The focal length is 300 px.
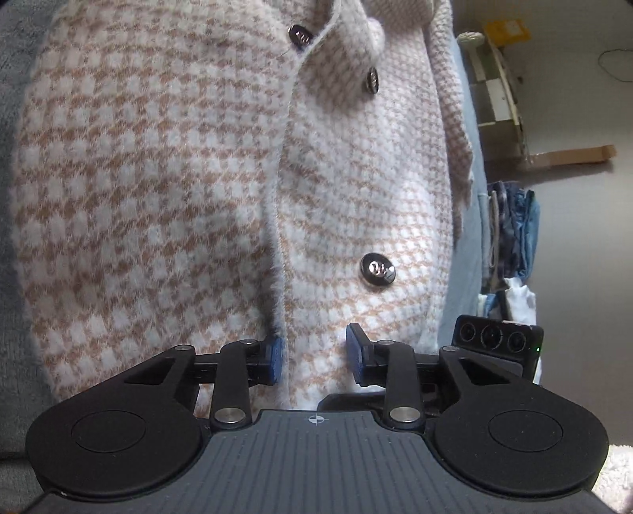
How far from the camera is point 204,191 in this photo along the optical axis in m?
0.132

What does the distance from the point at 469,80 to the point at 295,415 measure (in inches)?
71.95

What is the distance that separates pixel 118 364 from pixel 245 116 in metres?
0.142

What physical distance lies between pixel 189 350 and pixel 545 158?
6.488 ft

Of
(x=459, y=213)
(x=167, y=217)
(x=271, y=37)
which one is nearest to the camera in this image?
(x=167, y=217)

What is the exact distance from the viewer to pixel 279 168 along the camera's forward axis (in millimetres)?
156

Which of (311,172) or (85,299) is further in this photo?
(311,172)

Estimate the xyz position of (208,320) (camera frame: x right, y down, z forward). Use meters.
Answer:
(-0.055, 0.030, 0.139)

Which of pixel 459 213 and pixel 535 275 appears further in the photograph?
pixel 535 275

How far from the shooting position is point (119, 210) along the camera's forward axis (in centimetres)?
10.3

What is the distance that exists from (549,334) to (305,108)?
1906 mm

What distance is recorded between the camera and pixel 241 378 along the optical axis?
80 mm

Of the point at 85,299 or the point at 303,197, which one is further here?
the point at 303,197

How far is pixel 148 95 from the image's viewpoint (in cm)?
10.5

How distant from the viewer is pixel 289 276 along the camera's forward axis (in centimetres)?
15.8

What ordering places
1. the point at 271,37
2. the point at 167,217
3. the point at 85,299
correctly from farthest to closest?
1. the point at 271,37
2. the point at 167,217
3. the point at 85,299

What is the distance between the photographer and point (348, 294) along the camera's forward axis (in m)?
0.191

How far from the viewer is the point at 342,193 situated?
196 millimetres

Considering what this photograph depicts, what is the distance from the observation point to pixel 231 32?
13.1cm

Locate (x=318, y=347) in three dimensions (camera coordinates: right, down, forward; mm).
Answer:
(0, 50, 166)

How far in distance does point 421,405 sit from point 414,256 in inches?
7.27

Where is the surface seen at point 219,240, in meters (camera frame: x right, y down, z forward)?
(-0.049, -0.010, 0.141)

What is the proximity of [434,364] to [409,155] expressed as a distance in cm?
24.5
